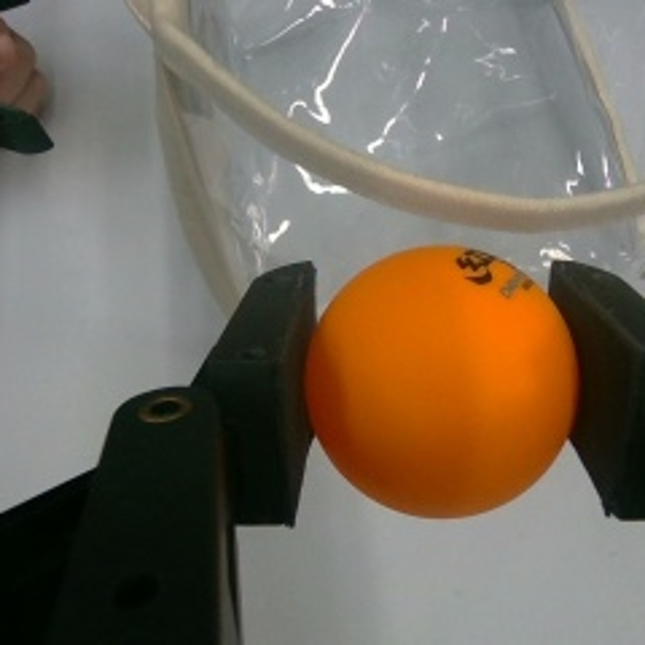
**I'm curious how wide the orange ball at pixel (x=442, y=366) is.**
4.2 cm

